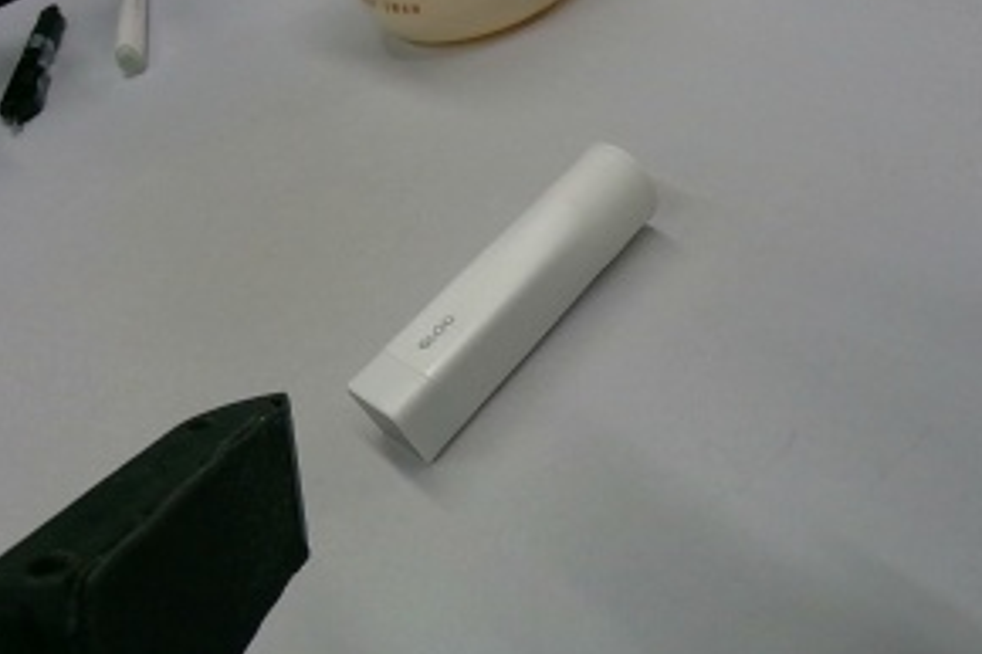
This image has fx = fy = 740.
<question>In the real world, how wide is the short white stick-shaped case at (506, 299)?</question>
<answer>about 2.4 centimetres</answer>
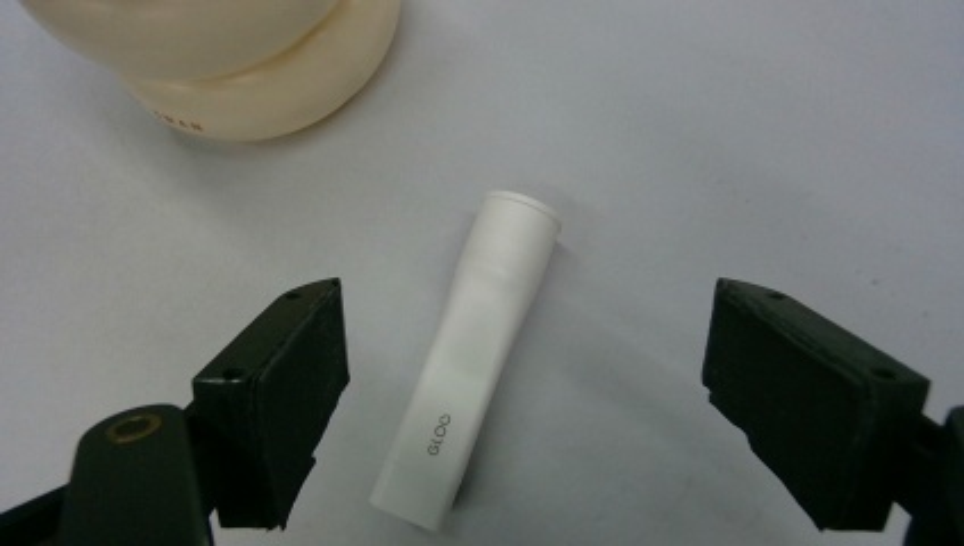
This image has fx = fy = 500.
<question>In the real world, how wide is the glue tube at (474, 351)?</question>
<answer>about 2.0 centimetres</answer>
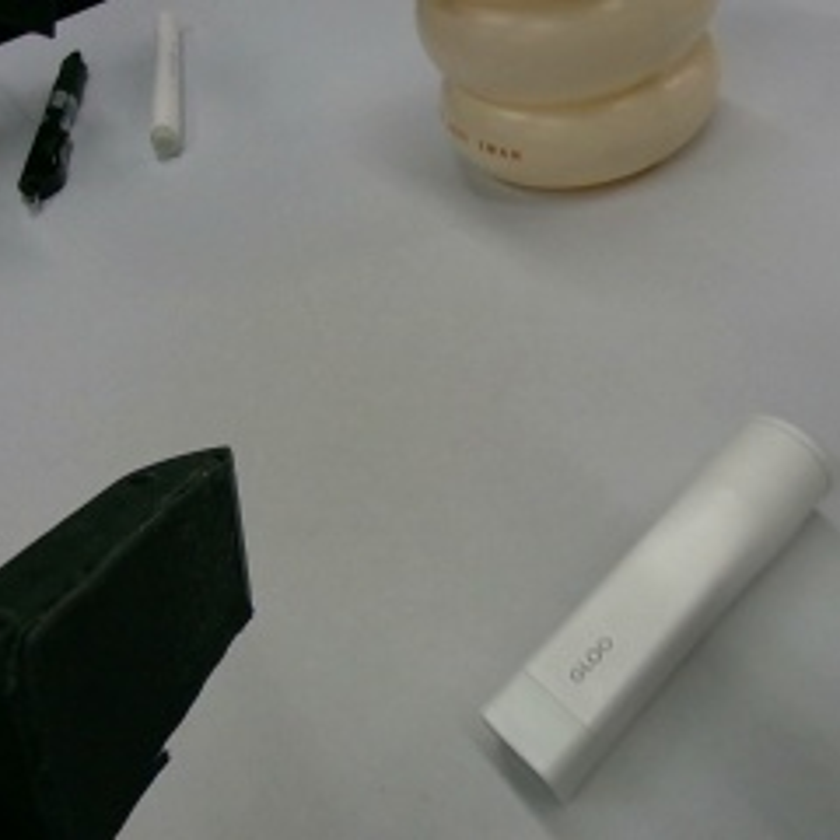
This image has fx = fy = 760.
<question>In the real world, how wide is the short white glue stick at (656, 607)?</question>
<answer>about 2.2 centimetres</answer>
